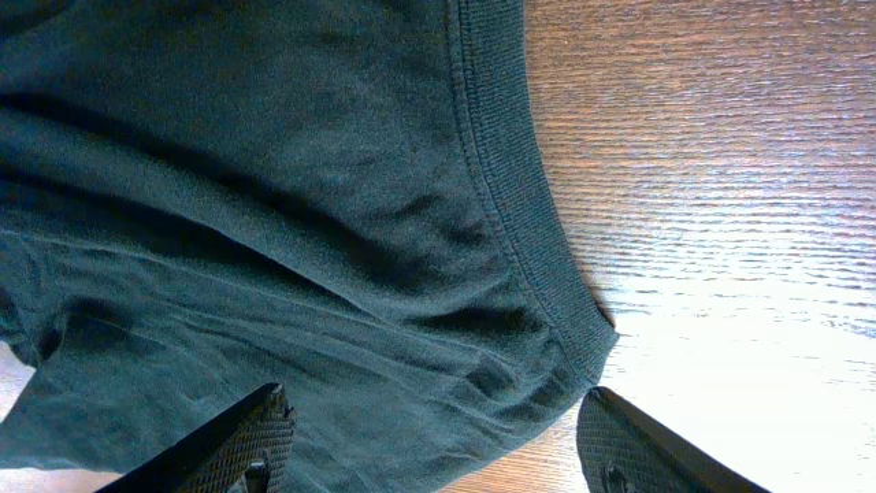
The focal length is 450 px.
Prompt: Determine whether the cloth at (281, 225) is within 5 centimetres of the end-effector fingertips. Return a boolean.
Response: False

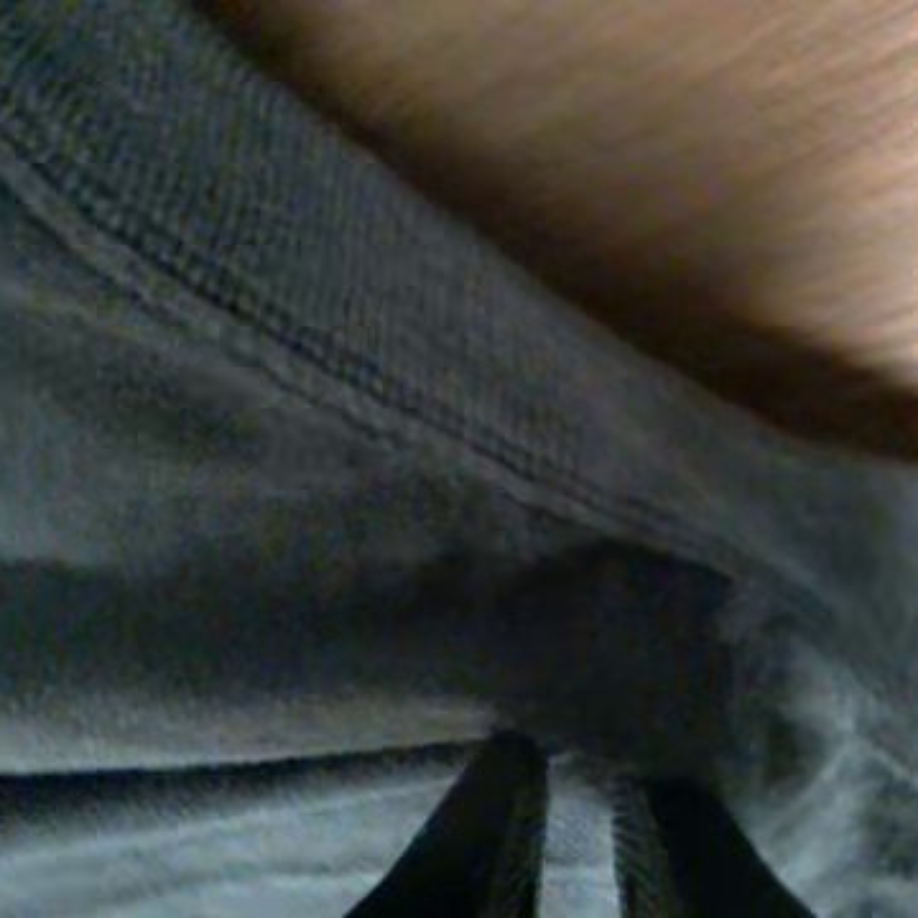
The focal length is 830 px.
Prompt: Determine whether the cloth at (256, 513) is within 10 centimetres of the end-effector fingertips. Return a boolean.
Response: True

